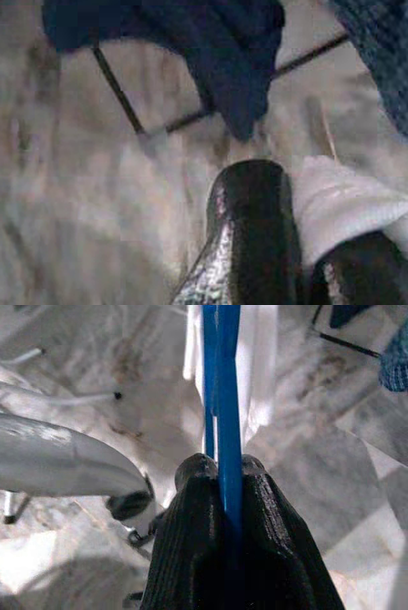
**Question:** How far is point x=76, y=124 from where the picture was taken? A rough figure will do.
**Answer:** 1107mm.

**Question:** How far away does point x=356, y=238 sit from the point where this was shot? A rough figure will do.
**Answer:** 65mm.

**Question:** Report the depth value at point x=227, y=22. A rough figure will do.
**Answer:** 464mm.

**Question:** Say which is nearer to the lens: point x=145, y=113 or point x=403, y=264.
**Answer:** Point x=403, y=264.

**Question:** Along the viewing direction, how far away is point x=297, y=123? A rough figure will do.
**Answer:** 991mm.

